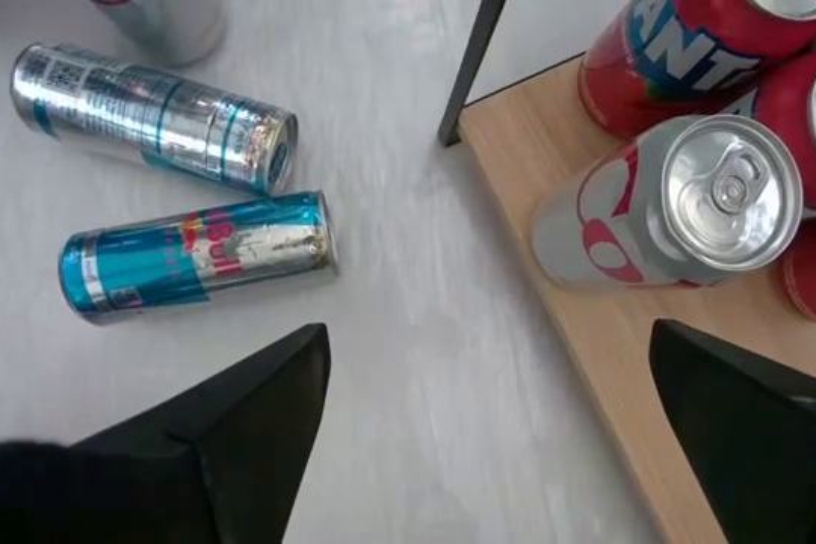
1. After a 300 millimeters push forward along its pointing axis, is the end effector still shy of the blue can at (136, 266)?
No.
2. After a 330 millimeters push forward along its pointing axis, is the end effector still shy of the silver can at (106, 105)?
No.
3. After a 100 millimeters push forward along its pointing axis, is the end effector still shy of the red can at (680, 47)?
Yes.
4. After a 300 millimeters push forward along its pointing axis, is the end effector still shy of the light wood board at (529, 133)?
No.
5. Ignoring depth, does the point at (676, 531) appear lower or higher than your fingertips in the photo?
Lower.
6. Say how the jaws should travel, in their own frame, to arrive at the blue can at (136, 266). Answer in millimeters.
Left 166 millimeters, then down 29 millimeters, then forward 137 millimeters.
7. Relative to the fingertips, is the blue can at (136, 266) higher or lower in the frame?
Higher.
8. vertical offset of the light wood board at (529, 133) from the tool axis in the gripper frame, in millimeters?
Up 31 millimeters.
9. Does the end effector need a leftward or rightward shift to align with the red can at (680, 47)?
Right.
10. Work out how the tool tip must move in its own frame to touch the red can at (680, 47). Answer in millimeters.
Right 88 millimeters, then up 72 millimeters, then forward 124 millimeters.
